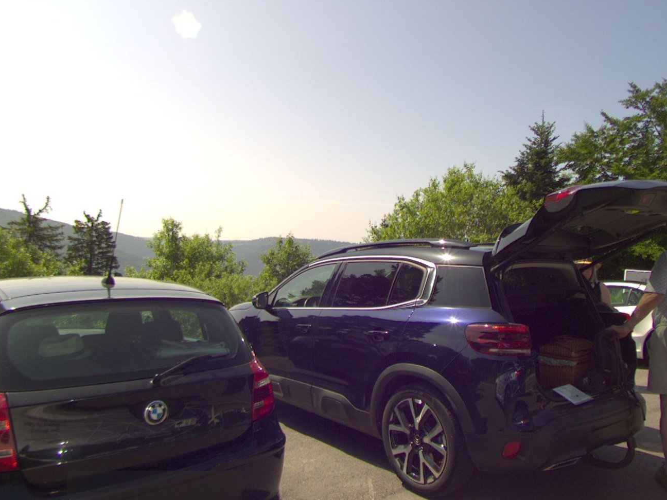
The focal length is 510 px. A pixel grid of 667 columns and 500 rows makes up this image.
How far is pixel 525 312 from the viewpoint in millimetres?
4497

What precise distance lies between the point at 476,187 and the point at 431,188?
1.86 m

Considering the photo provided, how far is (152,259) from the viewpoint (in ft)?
57.8

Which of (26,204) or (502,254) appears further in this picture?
(26,204)

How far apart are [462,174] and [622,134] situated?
23.3ft

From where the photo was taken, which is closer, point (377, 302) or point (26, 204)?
point (377, 302)

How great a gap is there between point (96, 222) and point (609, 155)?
53.5 metres

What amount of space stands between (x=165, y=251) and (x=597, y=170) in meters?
17.4

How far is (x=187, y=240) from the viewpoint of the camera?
19.6 m

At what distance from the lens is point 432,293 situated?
11.4ft

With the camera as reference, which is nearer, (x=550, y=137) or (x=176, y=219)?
(x=176, y=219)

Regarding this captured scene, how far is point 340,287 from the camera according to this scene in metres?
4.33

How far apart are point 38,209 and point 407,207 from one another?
4932cm

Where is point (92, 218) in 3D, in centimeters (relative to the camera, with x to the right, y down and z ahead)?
(-2854, -354, 5979)

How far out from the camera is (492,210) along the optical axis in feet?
71.7

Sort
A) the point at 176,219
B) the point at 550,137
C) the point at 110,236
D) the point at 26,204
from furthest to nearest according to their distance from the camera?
the point at 110,236
the point at 26,204
the point at 550,137
the point at 176,219

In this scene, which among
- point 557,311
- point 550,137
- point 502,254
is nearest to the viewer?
point 502,254

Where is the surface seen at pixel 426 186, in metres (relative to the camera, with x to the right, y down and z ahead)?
(4.06, -2.65, 22.55)

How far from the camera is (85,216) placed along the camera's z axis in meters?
58.3

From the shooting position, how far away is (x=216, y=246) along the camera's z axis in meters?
19.8

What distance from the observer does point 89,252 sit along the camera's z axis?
2272 inches

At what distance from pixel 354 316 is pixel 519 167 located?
70.8 ft

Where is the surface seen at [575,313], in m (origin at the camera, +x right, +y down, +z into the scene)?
(1.87, 0.48, 4.02)
